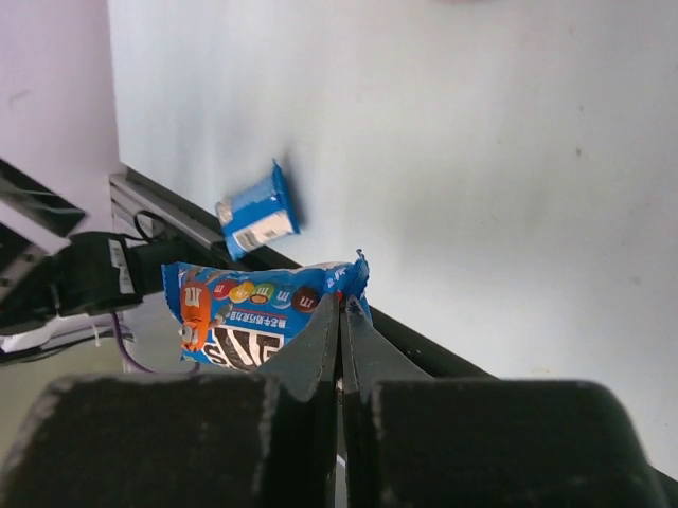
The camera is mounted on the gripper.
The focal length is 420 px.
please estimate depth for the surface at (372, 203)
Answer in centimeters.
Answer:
29.4
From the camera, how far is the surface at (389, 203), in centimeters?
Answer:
28.4
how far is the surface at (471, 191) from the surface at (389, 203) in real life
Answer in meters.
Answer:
0.063
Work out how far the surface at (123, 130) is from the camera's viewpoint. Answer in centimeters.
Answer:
64.7
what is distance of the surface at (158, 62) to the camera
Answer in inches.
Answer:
20.0
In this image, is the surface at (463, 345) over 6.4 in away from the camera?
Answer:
Yes
